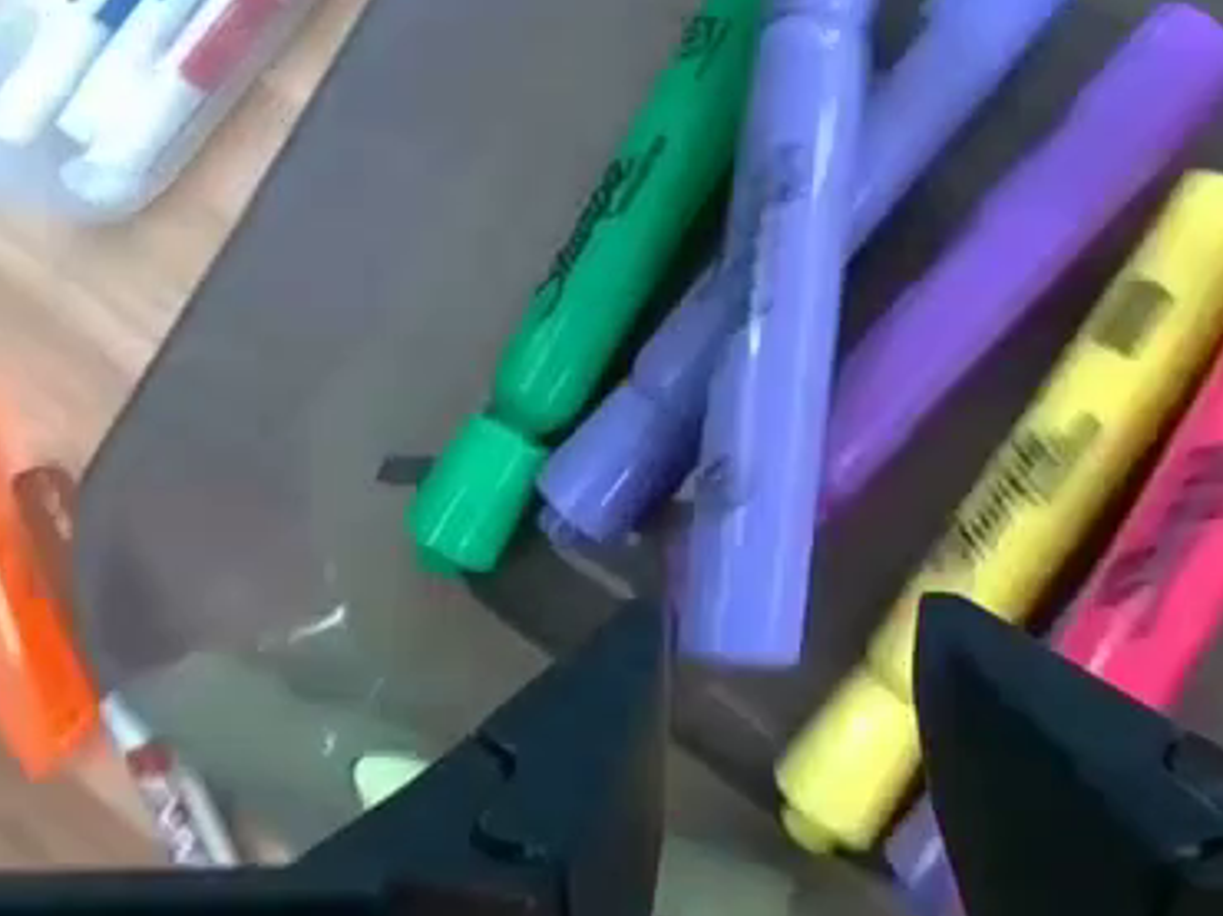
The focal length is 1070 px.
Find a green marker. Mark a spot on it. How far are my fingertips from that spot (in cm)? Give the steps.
Where the fingertips would meet: at (806, 638), depth ≈ 10.9 cm
Green marker: at (669, 166), depth ≈ 17.2 cm
Ahead = object depth - fingertip depth = 17.2 - 10.9 = 6.3 cm
Right of the fingertips ≈ -1.6 cm
Down from the fingertips ≈ -6.5 cm
Straight-line distance = √(ahead² + right² + down²) = √(6.3² + (-1.6)² + (-6.5)²) = 9.2 cm
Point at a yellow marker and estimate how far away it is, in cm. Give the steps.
Position in the image: (1138, 352)
Edge pixels: (980, 483), (1072, 547)
Apparent size = √((1072 - 980)² + (547 - 483)²) = 112 px
Real size ≈ 1.6 cm
Depth = focal length · real size / apparent size = 1070 · 1.6 / 112 = 15.3 cm
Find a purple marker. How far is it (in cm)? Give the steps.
Position in the image: (1161, 87)
Edge pixels: (828, 459), (1219, 24)
Apparent size = √((1219 - 828)² + (459 - 24)²) = 585 px
Real size ≈ 8.8 cm
Depth = focal length · real size / apparent size = 1070 · 8.8 / 585 = 16.1 cm
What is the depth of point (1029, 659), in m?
0.087
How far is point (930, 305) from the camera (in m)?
0.160
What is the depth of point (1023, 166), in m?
0.163
